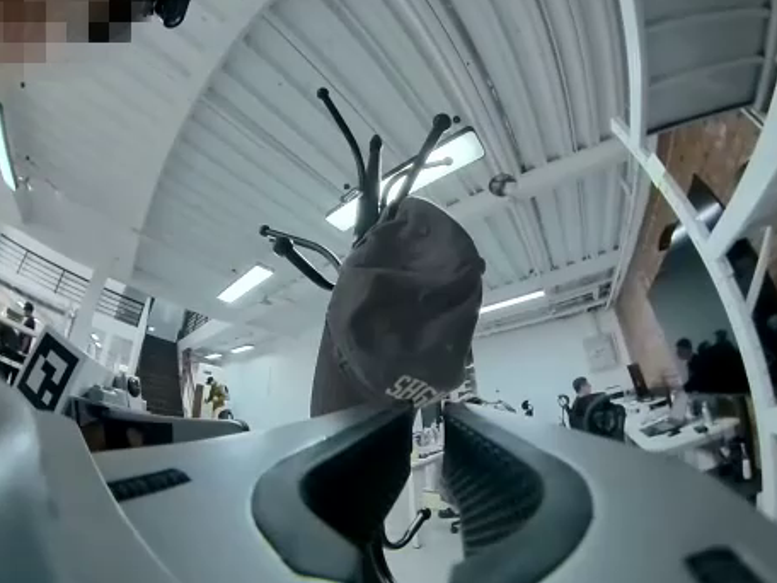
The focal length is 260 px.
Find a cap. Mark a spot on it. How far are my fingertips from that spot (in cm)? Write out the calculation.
Where the fingertips would meet: pixel (405, 400), depth ≈ 10.7 cm
Cap: pixel (406, 300), depth ≈ 18.6 cm
Forward = object depth - fingertip depth = 18.6 - 10.7 = 7.9 cm
Right of the fingertips ≈ -0.4 cm
Down from the fingertips ≈ -3.7 cm
Total distance = √(forward² + right² + down²) = √(7.9² + (-0.4)² + (-3.7)²) = 8.7 cm
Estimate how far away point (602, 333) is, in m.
3.811
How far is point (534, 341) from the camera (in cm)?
433.1
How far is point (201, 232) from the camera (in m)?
2.269
